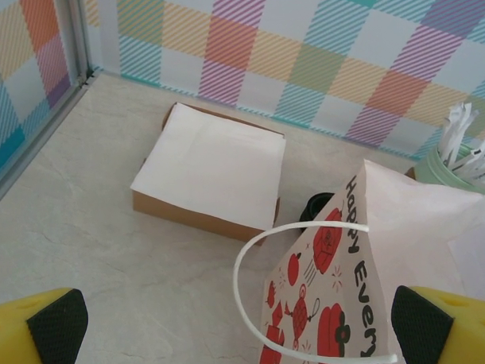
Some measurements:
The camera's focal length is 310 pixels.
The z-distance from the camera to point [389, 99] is 0.649 m.
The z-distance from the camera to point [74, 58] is 0.636 m.
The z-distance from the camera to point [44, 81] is 0.573 m.
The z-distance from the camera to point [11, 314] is 0.072 m.
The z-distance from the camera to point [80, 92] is 0.634 m.
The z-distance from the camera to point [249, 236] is 0.458 m.
